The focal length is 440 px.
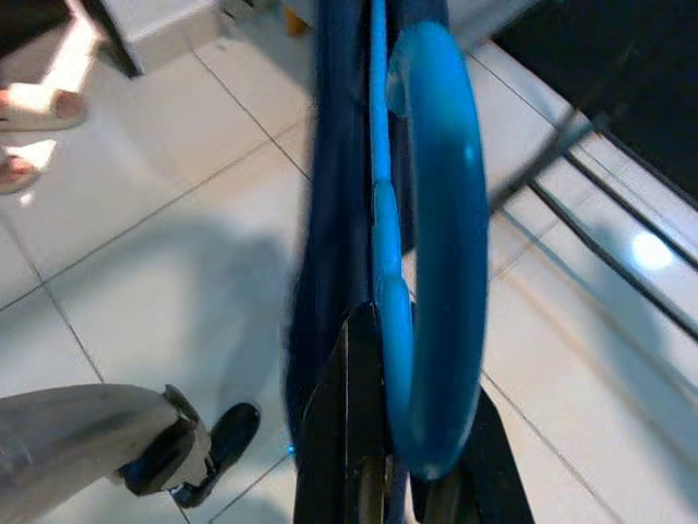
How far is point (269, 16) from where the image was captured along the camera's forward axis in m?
1.143

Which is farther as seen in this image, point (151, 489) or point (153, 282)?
point (153, 282)

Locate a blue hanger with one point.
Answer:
(431, 285)

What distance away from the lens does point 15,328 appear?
2.729ft

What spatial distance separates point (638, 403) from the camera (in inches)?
31.90

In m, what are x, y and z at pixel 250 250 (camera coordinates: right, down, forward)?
(-0.204, -0.007, 0.904)

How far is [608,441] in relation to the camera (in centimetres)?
78.6

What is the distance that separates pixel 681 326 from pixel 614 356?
15.5 cm

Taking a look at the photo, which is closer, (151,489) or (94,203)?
(151,489)

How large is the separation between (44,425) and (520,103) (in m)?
1.091

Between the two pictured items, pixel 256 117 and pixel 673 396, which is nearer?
pixel 673 396

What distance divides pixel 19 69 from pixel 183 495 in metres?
1.015

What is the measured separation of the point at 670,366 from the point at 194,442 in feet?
2.841

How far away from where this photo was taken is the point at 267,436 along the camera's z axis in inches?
30.67

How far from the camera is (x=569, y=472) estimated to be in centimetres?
76.6

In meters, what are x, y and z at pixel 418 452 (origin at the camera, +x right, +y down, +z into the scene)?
(0.010, 0.028, 0.062)

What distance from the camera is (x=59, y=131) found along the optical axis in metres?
0.977

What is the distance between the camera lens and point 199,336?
2.759 ft
